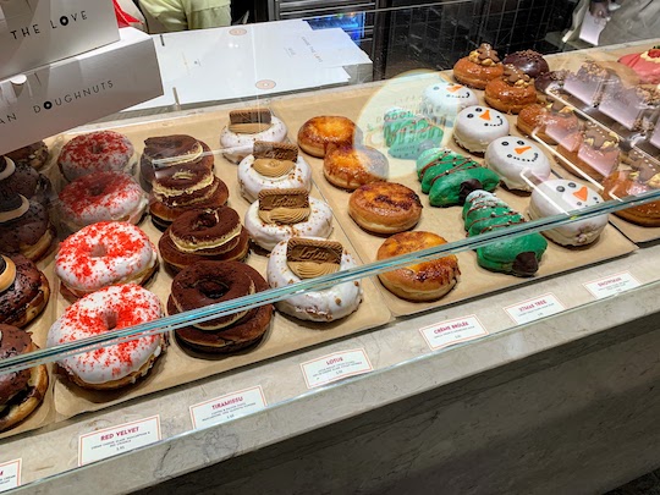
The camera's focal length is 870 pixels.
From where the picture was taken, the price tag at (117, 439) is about 28 in away.
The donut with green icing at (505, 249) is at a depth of 34 in.
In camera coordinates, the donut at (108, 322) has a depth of 30 in.
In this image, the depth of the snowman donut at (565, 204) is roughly 35 in.
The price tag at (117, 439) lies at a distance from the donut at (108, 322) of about 4 in.
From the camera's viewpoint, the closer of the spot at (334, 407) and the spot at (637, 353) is the spot at (334, 407).
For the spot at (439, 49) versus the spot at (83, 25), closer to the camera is the spot at (83, 25).
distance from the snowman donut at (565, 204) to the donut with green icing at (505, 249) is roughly 3 in
